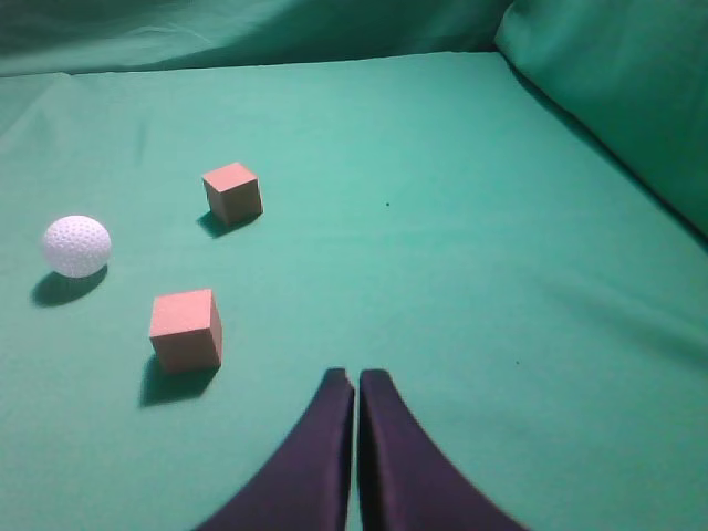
| depth at the spot at x=407, y=195 | 41.1 cm |
| depth to the spot at x=481, y=387 | 27.0 cm |
| the spot at x=513, y=266 camera depth | 34.0 cm |
| the spot at x=68, y=221 depth | 34.4 cm |
| distance from the spot at x=68, y=221 to the spot at x=407, y=195 | 23.1 cm |
| greater camera distance (the spot at x=304, y=422, the spot at x=523, y=283) | the spot at x=523, y=283 |
